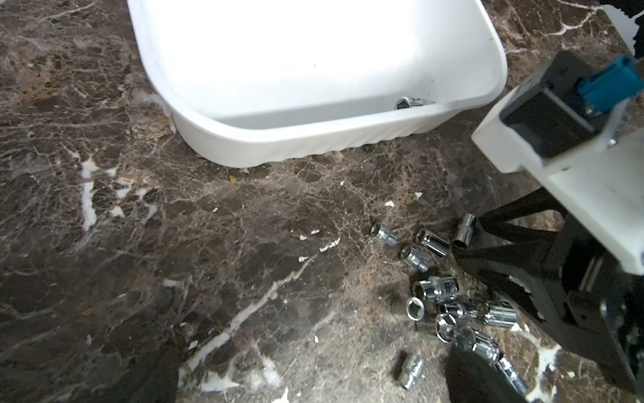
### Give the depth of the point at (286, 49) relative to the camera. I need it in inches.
9.4 in

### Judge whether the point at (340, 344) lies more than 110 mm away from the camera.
Yes

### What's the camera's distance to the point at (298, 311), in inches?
7.6 in

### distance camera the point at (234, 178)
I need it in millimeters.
203 mm

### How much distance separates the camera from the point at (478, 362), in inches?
3.5 in

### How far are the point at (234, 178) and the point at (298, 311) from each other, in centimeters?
8.9 cm

